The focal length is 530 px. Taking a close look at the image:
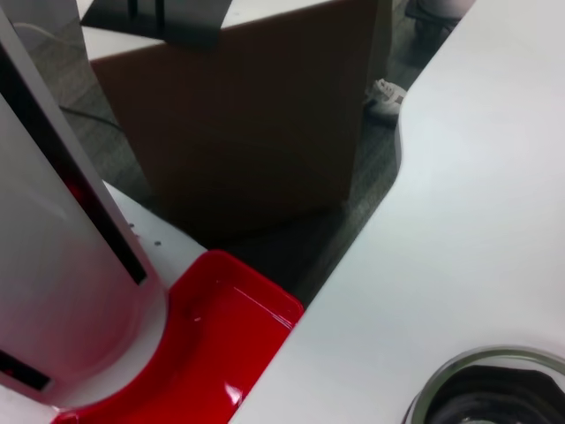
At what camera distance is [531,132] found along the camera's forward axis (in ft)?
0.93

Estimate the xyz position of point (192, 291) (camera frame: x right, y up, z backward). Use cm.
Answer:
(-14.2, -11.3, -79.9)

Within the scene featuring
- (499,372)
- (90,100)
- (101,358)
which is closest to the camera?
(499,372)

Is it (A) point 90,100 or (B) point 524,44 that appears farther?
(A) point 90,100

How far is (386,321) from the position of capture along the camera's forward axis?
237mm

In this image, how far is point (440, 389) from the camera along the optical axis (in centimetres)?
21.1

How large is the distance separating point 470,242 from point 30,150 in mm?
325

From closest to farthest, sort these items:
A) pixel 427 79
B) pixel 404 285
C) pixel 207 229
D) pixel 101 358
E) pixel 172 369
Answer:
pixel 404 285 < pixel 427 79 < pixel 101 358 < pixel 172 369 < pixel 207 229

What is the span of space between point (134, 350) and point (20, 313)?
207mm

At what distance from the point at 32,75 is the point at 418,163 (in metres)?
0.27

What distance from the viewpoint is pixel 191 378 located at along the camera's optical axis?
741mm

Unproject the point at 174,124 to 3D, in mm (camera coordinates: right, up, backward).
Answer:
(-153, 122, -723)

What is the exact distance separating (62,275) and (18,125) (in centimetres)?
16.3

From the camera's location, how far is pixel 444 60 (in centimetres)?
31.4

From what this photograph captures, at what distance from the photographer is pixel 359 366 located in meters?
0.23

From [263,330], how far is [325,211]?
374mm

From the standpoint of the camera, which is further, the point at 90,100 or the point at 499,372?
the point at 90,100

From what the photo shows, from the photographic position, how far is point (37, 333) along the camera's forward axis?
0.51m

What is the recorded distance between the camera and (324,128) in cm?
81.1

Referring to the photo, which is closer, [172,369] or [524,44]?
[524,44]

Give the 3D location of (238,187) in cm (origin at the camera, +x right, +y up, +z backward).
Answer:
(-8.2, 4.6, -88.9)

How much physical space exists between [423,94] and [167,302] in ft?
1.69

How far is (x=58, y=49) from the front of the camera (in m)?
1.38
